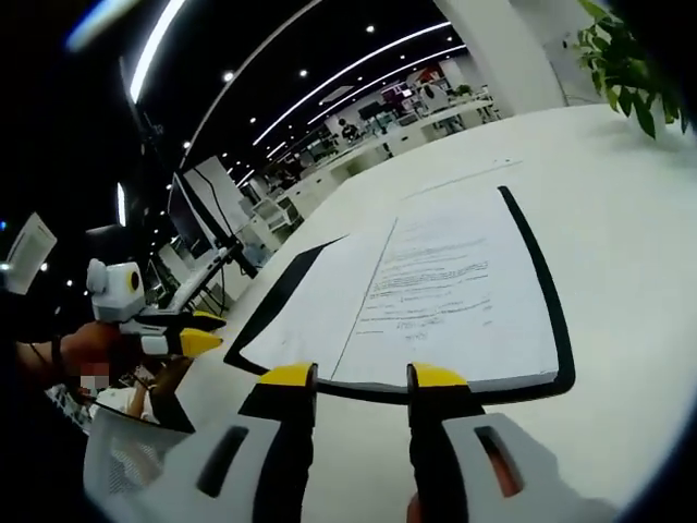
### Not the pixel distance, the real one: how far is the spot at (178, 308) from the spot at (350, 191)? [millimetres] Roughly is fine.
Approx. 714 mm

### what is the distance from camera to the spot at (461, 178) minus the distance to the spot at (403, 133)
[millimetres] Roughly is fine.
Approx. -1582 mm

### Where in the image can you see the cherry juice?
Can't see any cherry juice

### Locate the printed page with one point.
(452, 288)

